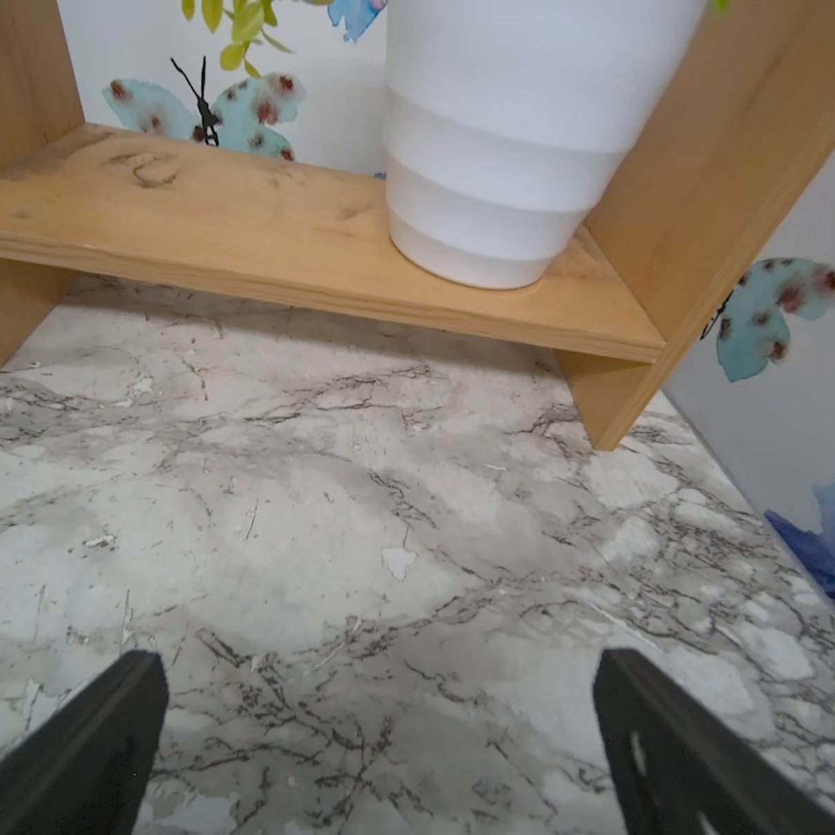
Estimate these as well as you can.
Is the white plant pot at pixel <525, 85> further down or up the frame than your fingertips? In the frame, the white plant pot at pixel <525, 85> appears further up.
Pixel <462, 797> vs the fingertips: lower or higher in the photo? Pixel <462, 797> is lower in the photo.
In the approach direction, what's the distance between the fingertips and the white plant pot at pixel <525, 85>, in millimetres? Close to 149 millimetres.
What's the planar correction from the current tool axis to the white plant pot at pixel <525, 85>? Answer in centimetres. It's 5.8 centimetres right and 11.3 centimetres up in the gripper's frame.
